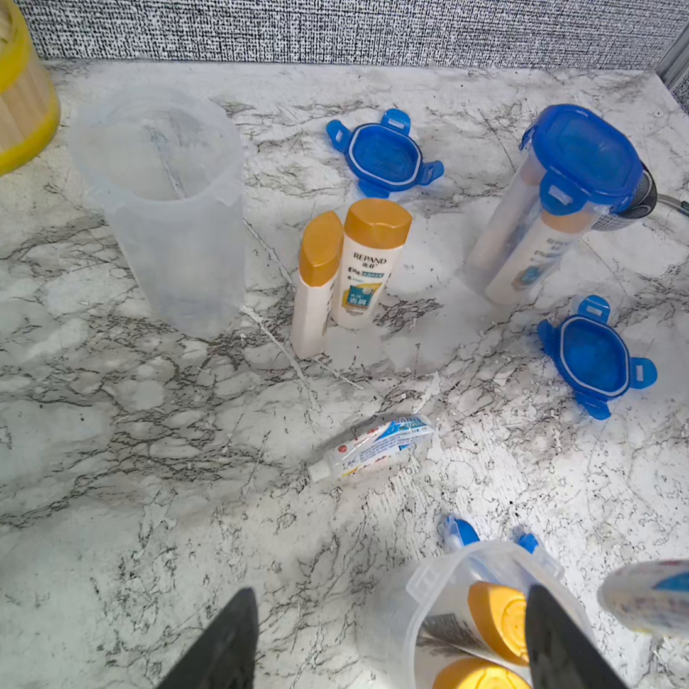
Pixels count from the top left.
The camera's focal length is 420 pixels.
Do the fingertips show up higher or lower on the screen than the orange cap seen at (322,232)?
lower

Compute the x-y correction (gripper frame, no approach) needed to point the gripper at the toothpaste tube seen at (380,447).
left 2 millimeters, down 103 millimeters

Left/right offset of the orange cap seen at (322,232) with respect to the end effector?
left 35 millimeters

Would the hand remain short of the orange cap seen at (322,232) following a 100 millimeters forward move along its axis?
yes

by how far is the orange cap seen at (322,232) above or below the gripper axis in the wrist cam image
up 43 millimeters

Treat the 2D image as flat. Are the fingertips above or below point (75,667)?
above

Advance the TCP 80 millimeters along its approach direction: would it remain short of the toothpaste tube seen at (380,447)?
yes

